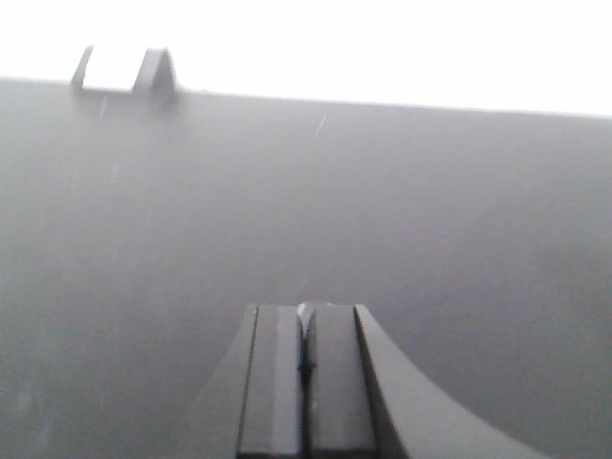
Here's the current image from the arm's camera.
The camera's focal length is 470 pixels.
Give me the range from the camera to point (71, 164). 61.7 centimetres
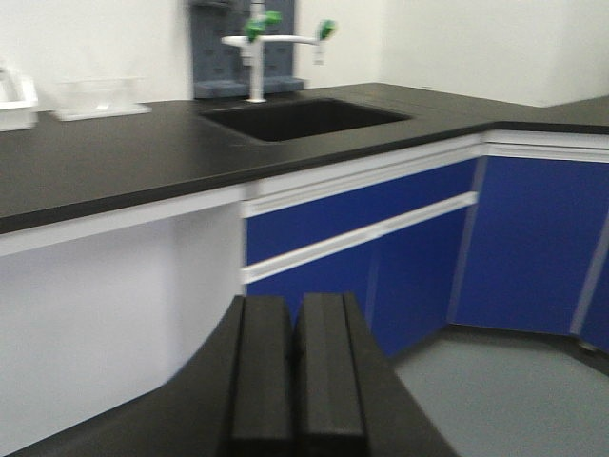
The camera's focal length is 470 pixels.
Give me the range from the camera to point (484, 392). 133.1 centimetres
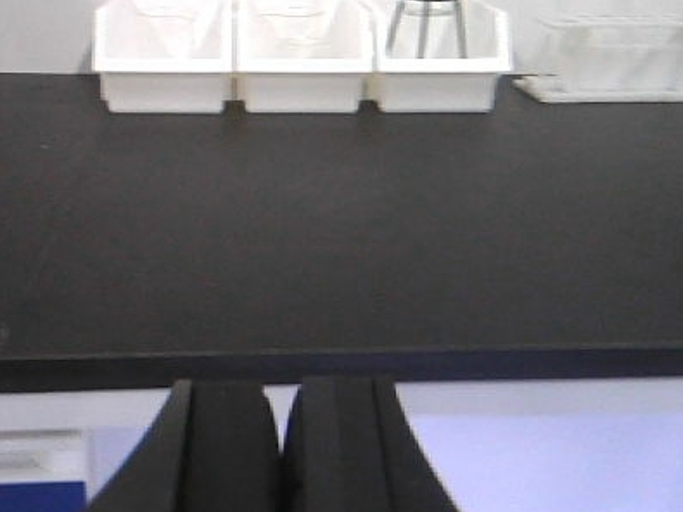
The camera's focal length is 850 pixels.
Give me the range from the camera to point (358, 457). 10.2 centimetres
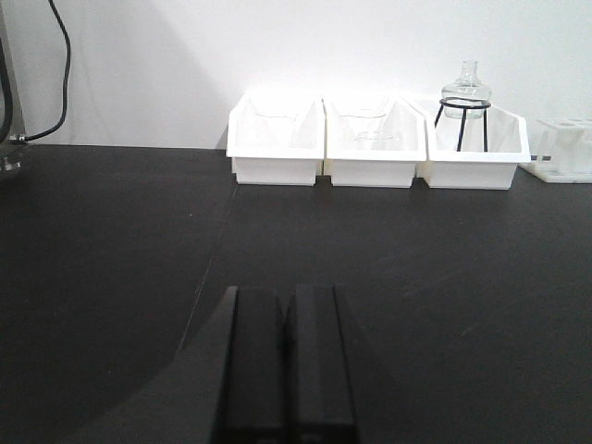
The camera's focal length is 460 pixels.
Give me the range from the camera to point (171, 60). 84.9 centimetres
